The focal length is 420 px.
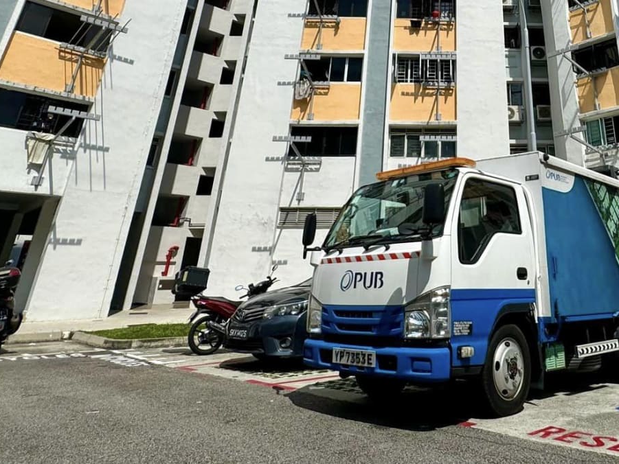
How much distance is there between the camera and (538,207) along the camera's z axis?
15.5 feet

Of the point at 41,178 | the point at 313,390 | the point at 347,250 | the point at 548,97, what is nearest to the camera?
the point at 347,250

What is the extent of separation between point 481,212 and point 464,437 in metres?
2.23

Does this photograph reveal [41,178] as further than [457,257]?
Yes

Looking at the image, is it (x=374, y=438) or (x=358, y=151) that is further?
(x=358, y=151)

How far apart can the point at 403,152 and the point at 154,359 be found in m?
13.1

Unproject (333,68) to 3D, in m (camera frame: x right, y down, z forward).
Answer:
(1.10, -7.27, 18.53)

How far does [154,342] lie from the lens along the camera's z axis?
1006 centimetres

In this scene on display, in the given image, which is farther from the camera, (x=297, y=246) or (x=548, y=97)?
(x=548, y=97)

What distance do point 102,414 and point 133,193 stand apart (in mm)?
13348

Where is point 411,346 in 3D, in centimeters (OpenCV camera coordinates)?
(95, 106, 382)

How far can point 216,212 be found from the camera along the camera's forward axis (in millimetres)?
18633

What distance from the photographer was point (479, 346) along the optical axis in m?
3.85

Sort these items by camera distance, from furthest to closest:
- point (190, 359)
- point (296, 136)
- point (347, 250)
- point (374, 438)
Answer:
point (296, 136), point (190, 359), point (347, 250), point (374, 438)

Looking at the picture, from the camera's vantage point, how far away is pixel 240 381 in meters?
5.97

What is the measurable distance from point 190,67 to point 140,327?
16655 millimetres

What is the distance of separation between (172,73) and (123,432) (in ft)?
67.5

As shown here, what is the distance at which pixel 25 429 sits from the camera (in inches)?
148

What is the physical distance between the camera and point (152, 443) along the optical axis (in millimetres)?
3377

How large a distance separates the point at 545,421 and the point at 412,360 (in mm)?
1596

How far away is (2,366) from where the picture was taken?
722 centimetres

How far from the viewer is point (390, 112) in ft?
57.9

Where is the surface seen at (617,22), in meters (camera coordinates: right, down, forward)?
(13.15, -8.91, 17.15)
